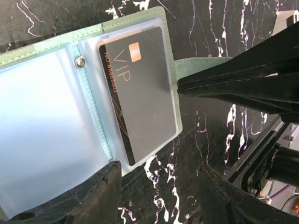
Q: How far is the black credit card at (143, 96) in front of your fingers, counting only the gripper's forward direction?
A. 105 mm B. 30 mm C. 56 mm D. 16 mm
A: C
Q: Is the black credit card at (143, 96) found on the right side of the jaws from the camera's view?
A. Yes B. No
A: B
